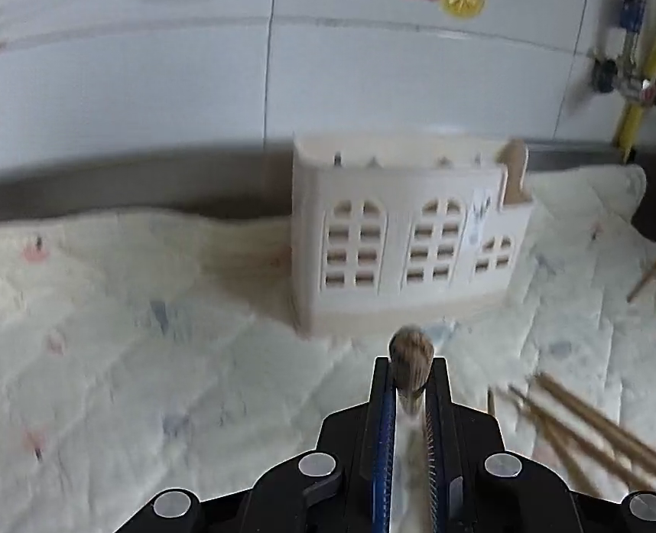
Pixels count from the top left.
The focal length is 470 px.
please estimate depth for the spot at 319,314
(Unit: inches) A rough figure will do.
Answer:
Estimated at 14 in.
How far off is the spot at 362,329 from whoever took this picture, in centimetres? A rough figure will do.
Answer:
I'd say 37 cm.
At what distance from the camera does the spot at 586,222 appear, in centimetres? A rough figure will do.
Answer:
The spot at 586,222 sits about 52 cm away.
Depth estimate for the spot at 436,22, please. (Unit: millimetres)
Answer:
382 mm, roughly.
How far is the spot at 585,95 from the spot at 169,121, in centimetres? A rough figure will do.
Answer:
About 45 cm apart.
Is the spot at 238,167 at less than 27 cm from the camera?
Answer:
no
